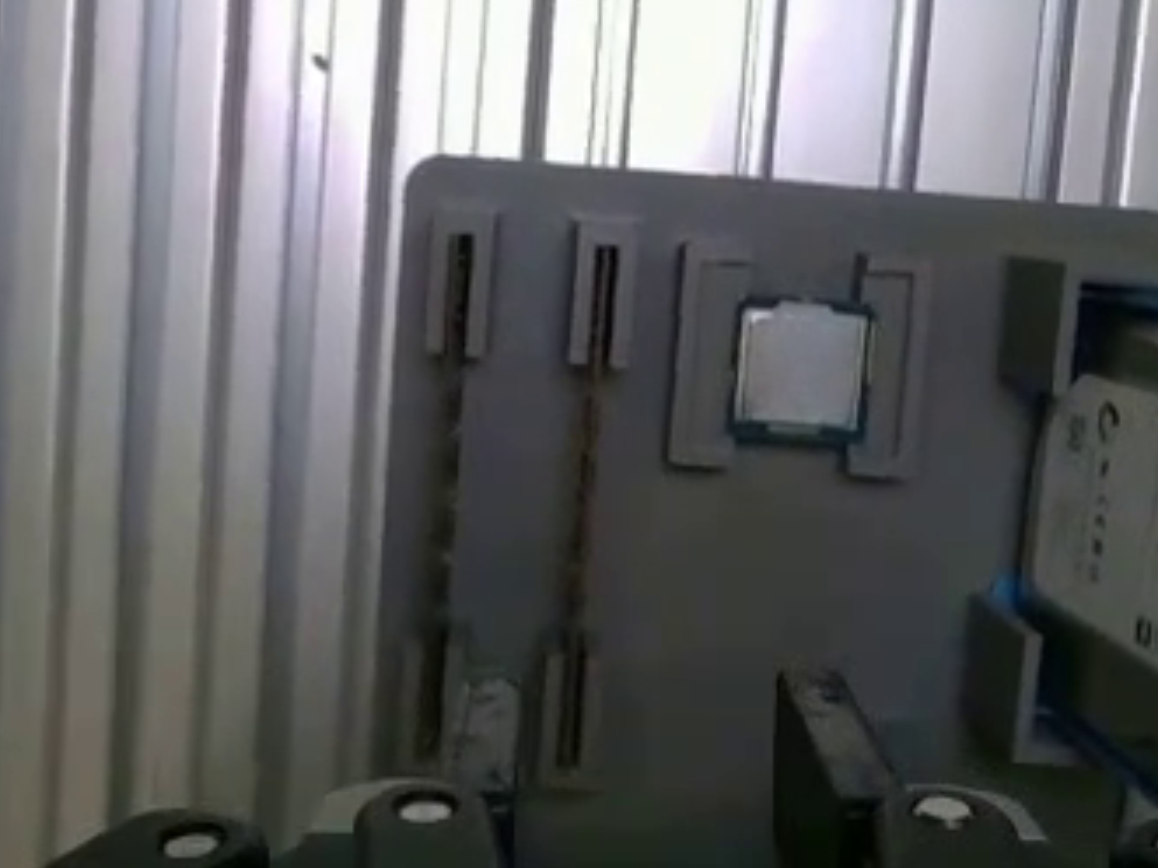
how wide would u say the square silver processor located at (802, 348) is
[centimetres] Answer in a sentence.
From the image, the width of the square silver processor located at (802, 348) is estimated at 3.4 cm.

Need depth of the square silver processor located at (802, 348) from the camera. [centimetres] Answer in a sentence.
The estimated depth of the square silver processor located at (802, 348) from the camera is 35.4 cm.

